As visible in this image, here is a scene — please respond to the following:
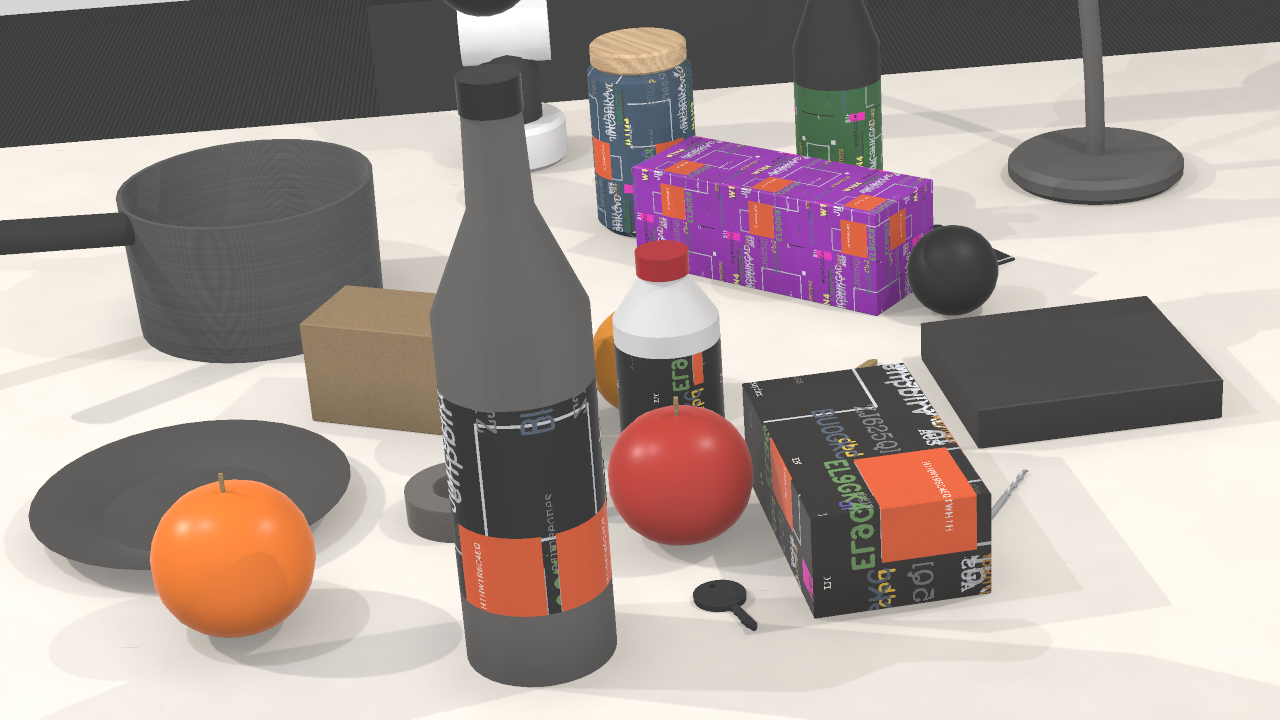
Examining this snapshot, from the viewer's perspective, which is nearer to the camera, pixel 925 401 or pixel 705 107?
pixel 925 401

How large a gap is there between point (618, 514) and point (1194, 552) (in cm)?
31.2

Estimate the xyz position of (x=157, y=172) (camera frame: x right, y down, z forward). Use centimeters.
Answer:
(-33.0, -12.8, 160.8)

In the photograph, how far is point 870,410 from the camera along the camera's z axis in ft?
4.170

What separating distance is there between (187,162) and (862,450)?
2.010ft

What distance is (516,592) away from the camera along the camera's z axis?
1.128 m

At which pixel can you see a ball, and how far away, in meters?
[952, 270], 1.487 meters

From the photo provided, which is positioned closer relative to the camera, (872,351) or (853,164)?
(872,351)

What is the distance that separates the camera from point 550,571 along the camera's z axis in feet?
3.688

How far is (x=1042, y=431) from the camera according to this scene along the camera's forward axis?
1.350 metres

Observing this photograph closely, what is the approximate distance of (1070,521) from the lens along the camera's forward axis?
126.5 centimetres

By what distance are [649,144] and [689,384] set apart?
0.374m

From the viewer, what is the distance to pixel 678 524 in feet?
4.052

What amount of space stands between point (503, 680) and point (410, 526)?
0.577 ft

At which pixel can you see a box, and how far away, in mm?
[867, 490], 1188 mm

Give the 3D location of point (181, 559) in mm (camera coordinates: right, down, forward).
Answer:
(-229, 100, 1172)

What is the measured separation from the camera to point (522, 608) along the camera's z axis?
3.711 feet

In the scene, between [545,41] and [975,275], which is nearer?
[975,275]

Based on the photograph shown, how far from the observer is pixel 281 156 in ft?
5.384
